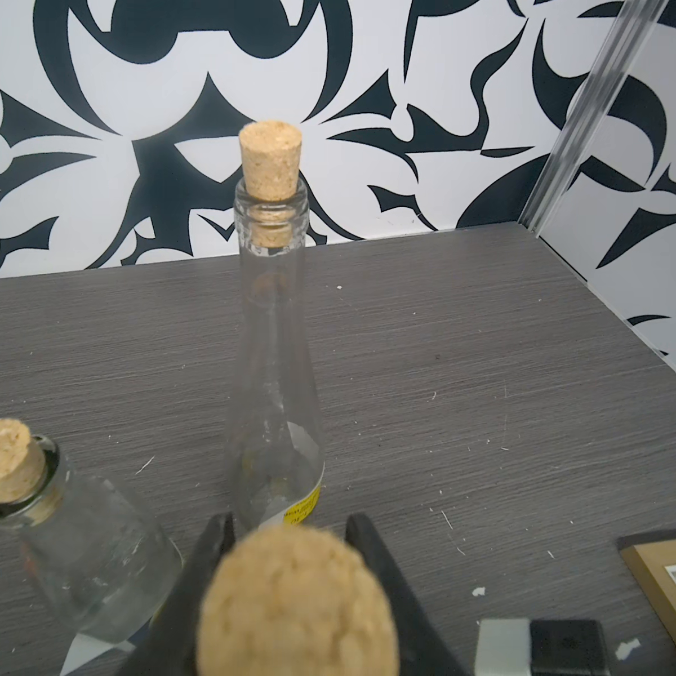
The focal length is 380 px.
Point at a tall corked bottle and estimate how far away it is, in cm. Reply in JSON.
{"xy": [274, 414], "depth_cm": 21.3}
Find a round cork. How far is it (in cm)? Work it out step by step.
Pixel: (297, 613)
Edges: (203, 600), (387, 600)
Span in pixels = 387 - 203 = 184 px
True span ≈ 3.2 cm
Depth = focal length · true span / span in pixels = 380 · 3.2 / 184 = 6.6 cm
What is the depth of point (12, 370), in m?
0.479
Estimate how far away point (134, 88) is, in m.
0.484
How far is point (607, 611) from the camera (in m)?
0.324
